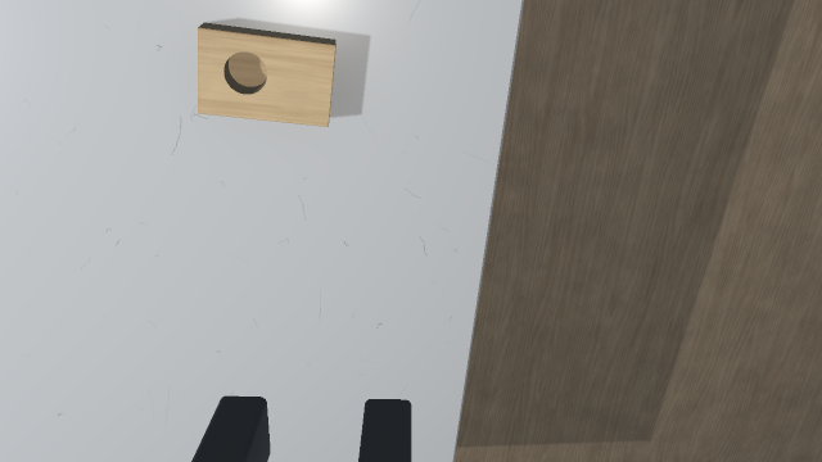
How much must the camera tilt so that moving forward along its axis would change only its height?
Around 27°.
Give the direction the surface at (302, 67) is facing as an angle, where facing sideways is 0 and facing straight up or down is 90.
Around 90°.
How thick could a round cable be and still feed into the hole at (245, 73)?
Around 1 inch.
